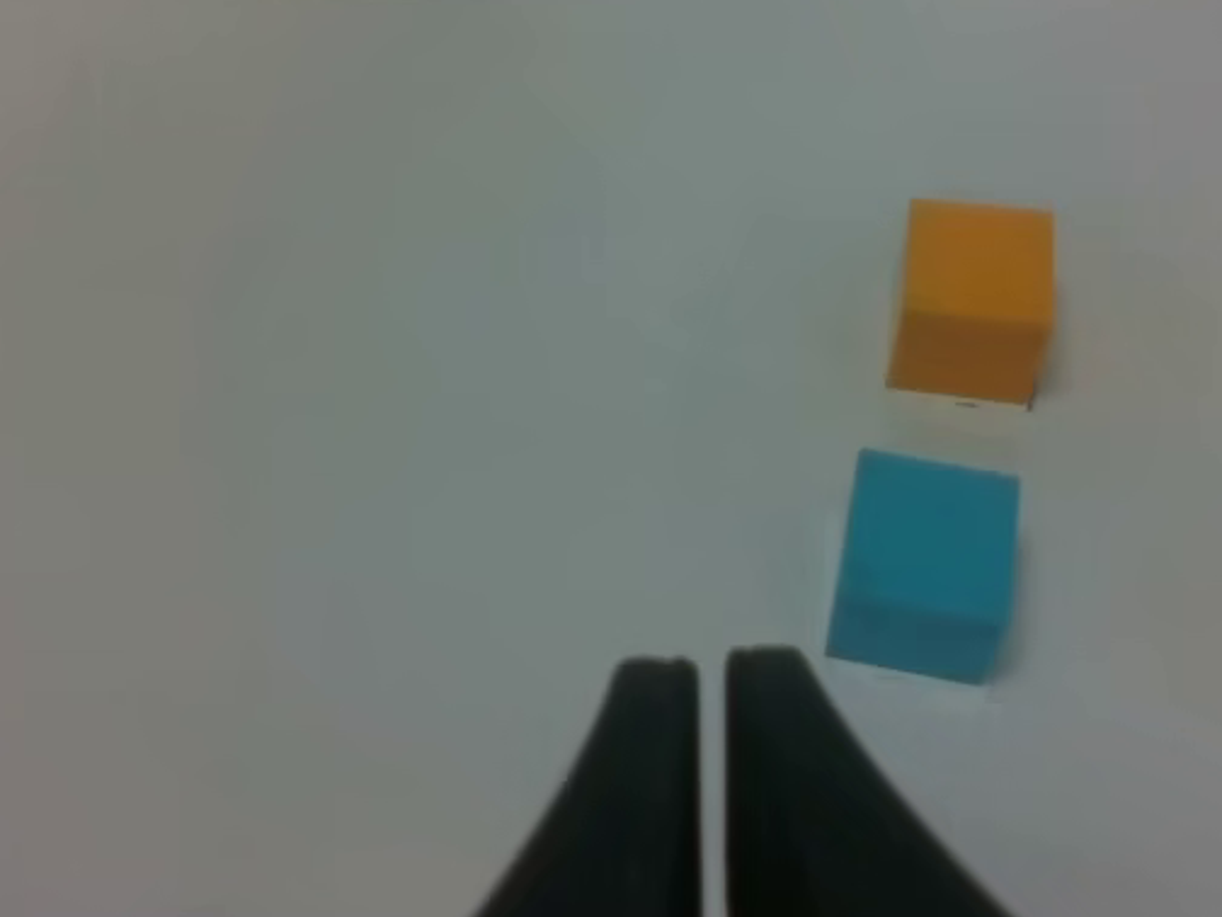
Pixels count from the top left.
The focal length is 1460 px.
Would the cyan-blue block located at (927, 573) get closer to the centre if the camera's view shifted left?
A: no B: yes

A: no

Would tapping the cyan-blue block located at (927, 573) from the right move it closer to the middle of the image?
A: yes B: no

A: yes

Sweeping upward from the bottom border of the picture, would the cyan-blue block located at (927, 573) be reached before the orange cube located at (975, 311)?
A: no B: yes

B: yes

